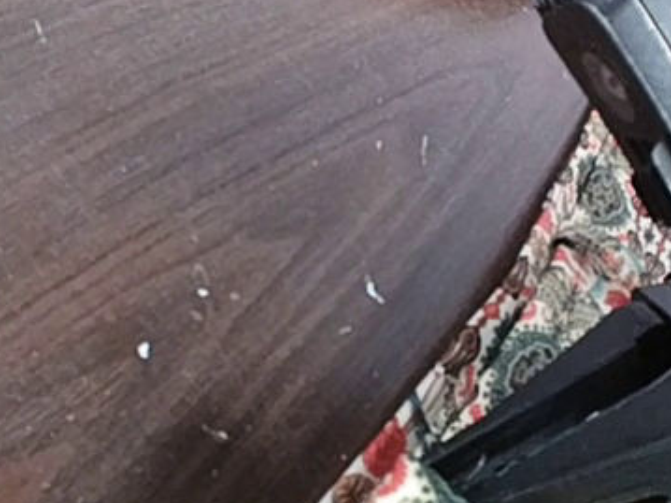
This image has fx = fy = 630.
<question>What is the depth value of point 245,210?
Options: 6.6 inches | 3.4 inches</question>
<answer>6.6 inches</answer>
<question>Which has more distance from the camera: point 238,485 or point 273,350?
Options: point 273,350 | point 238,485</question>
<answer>point 273,350</answer>
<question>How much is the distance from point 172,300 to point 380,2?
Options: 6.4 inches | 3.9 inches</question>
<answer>6.4 inches</answer>
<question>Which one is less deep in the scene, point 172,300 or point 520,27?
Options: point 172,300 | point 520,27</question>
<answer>point 172,300</answer>
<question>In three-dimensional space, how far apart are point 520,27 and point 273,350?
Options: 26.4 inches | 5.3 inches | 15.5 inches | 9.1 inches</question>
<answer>9.1 inches</answer>
